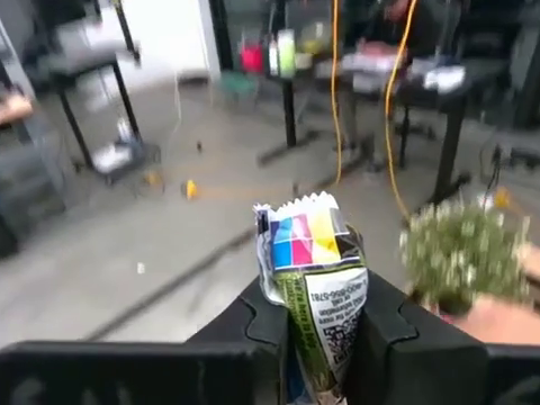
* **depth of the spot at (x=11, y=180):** 2.72 m.
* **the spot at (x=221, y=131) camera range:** 3.87 m.
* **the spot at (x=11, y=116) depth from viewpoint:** 2.25 m.
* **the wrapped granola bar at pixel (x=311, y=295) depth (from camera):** 0.07 m.
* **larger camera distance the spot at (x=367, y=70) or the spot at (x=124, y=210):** The spot at (x=124, y=210).
